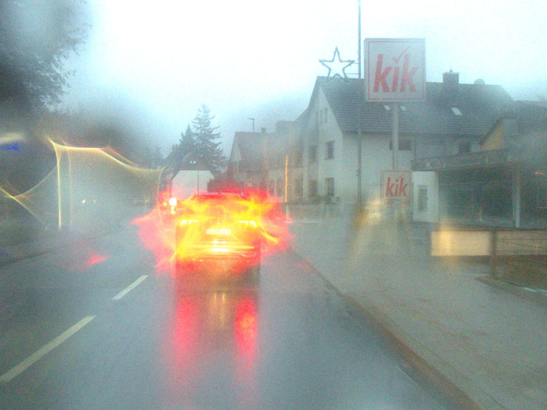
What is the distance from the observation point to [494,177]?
39572mm

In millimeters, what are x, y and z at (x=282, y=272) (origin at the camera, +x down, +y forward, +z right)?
(1313, 13259, 179)

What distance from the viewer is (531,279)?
11.2 m

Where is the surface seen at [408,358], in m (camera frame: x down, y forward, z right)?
(1.46, 6.58, 1.35)

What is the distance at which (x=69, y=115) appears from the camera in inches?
929

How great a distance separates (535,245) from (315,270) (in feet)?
19.5

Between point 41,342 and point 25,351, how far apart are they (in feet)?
0.78

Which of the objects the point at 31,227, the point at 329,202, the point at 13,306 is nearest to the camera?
the point at 13,306

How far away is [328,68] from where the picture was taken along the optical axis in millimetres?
22952

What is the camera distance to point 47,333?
272 inches

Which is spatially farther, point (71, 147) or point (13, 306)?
point (71, 147)

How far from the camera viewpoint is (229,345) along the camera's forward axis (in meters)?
12.7

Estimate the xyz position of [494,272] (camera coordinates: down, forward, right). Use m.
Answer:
(1.13, 11.54, 3.85)

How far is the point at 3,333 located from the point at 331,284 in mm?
6283

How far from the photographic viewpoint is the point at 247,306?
12815mm

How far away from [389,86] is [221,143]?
10.6 m

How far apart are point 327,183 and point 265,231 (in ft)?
134

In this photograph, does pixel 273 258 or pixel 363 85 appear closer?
pixel 273 258

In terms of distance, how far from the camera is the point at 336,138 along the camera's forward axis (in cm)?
5081

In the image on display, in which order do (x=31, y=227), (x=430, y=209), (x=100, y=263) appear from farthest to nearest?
(x=430, y=209) > (x=31, y=227) > (x=100, y=263)

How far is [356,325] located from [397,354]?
121 centimetres

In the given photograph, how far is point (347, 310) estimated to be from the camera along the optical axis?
30.0 feet

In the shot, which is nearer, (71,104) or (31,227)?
(71,104)
